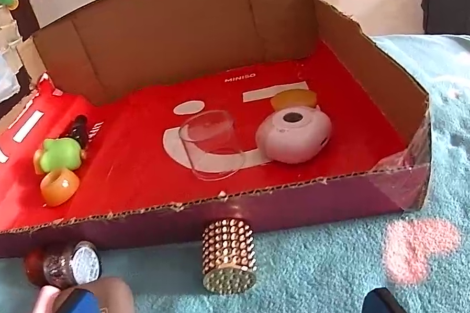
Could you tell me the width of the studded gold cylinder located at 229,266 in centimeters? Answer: My estimate is 2.4 cm.
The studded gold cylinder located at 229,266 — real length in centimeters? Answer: My estimate is 3.7 cm.
